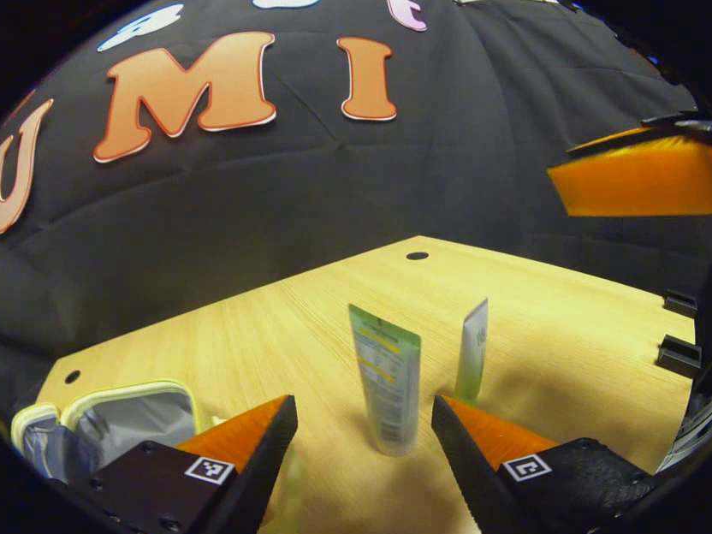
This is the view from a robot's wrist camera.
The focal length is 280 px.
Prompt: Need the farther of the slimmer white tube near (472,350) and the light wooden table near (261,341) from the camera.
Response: the light wooden table

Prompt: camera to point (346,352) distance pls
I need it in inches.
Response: approximately 13.1 in

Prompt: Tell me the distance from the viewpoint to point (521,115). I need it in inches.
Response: approximately 24.8 in

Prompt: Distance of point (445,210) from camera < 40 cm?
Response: no

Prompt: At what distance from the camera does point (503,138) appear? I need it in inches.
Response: approximately 30.2 in

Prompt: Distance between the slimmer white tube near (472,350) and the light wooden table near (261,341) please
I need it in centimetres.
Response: approximately 31.4 cm

